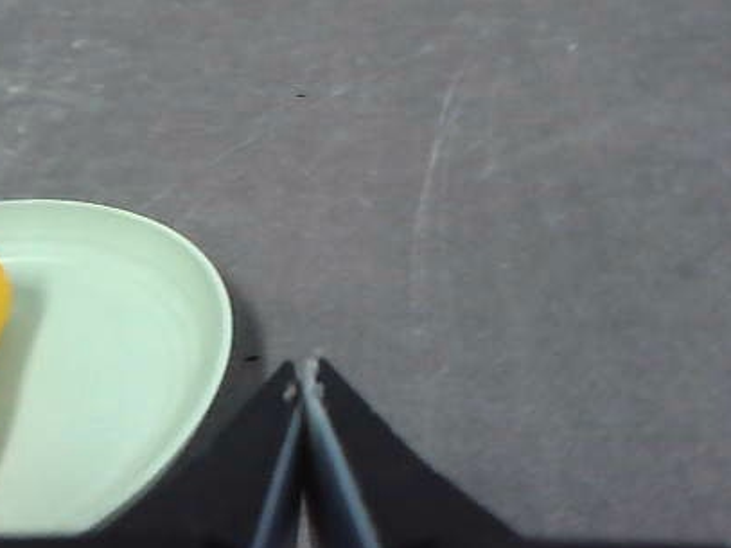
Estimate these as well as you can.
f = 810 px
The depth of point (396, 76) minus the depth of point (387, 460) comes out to 44 centimeters.
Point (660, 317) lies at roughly 34 centimeters from the camera.
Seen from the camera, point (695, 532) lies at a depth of 26 centimeters.
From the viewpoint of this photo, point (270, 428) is 10 centimeters away.
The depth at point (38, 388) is 29 centimeters.
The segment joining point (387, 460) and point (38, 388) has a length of 23 centimeters.
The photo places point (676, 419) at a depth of 29 centimeters.
